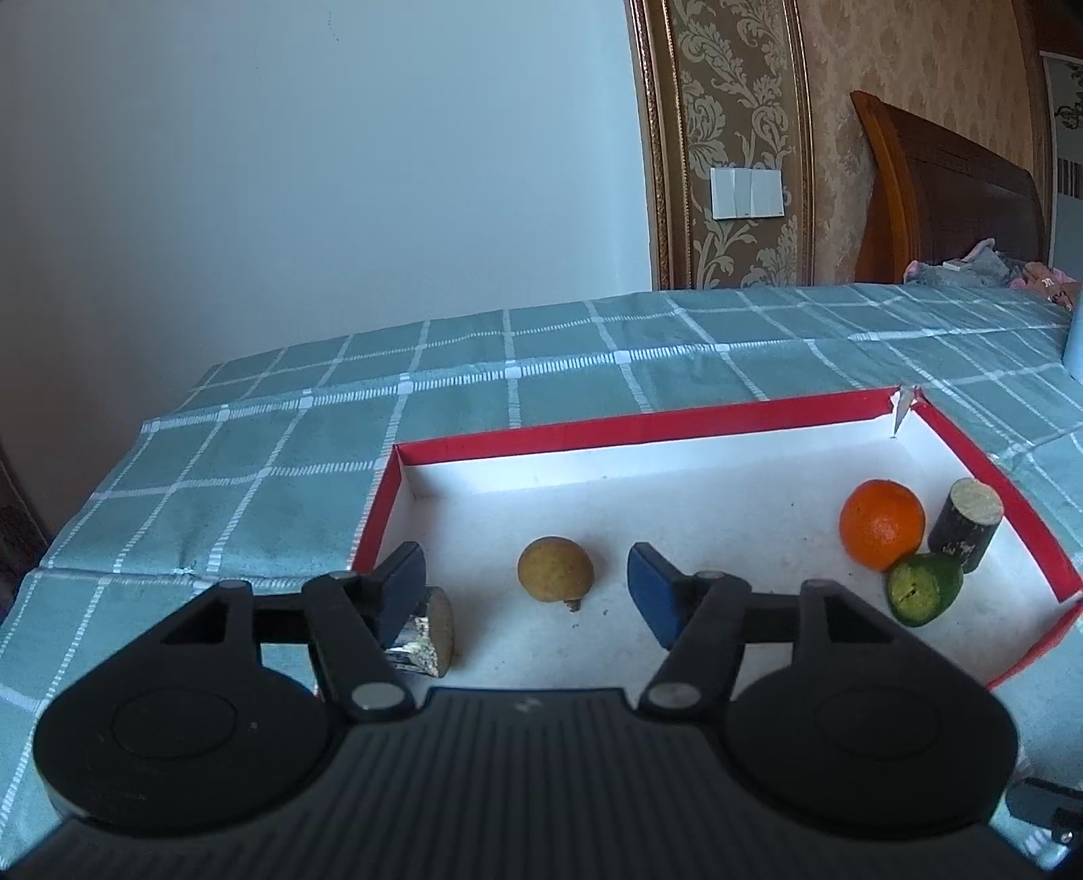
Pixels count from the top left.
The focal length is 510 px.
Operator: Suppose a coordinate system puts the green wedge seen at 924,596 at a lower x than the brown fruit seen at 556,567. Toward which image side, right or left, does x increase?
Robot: Left.
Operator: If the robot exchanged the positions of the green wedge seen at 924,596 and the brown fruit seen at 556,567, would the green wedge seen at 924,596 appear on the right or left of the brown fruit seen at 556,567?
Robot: Left.
